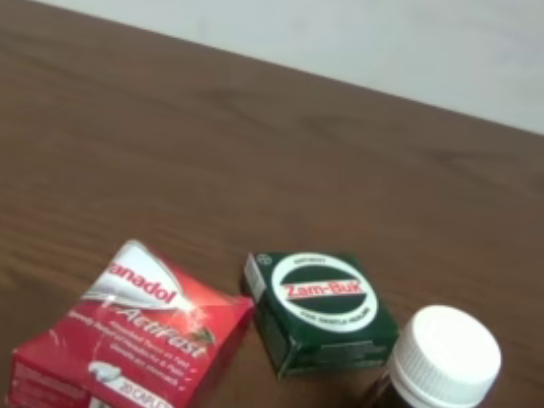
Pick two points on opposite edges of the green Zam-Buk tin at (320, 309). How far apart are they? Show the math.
Real size ≈ 6.7 cm
Opposite edges: (314, 251), (327, 370)
Apparent size = sqrt((327 - 314)^2 + (370 - 251)^2) = 120 px
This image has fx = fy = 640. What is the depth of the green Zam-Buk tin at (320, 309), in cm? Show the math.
Distance = focal length * real size / apparent size = 640 * 6.7 / 120 = 35.7 cm
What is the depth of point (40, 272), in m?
0.34
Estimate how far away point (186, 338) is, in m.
0.27
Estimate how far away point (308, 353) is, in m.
0.31
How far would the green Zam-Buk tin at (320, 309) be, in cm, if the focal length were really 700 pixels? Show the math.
Distance = focal length * real size / apparent size = 700 * 6.7 / 120 = 39.1 cm
